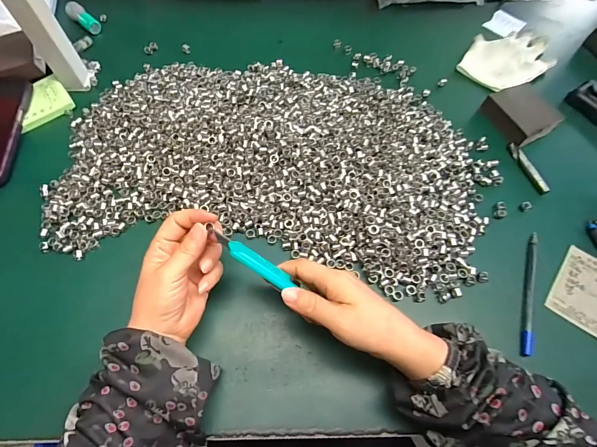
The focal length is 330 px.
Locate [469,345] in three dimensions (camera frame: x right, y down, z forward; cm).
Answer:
(13.4, 9.6, 27.2)

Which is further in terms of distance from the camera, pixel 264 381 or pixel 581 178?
pixel 581 178

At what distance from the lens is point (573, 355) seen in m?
0.368

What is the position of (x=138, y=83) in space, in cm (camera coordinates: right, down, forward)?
(-22.8, -19.8, 46.0)

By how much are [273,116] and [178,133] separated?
4.90 inches

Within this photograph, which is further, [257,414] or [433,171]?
[433,171]

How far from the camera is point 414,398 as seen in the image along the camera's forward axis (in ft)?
0.891

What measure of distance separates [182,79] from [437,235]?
0.403 meters

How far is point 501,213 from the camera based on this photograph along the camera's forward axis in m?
0.412

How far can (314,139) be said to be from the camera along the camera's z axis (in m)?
0.414

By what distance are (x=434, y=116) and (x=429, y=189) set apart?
0.118m

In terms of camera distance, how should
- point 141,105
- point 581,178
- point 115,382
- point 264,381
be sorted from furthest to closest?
1. point 581,178
2. point 141,105
3. point 264,381
4. point 115,382

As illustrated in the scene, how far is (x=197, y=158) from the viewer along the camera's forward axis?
0.404 m

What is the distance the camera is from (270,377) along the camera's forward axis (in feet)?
1.056

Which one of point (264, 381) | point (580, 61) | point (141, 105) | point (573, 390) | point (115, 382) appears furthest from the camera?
point (580, 61)

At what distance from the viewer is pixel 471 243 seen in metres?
0.389

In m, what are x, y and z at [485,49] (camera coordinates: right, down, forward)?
(0.290, -0.271, 0.534)

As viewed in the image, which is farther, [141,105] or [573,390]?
[141,105]

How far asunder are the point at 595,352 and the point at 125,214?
529 millimetres

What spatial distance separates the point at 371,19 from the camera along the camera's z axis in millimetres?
590

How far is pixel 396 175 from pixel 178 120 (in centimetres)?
28.4

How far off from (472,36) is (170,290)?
60.1 cm

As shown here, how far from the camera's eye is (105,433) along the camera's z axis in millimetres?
249
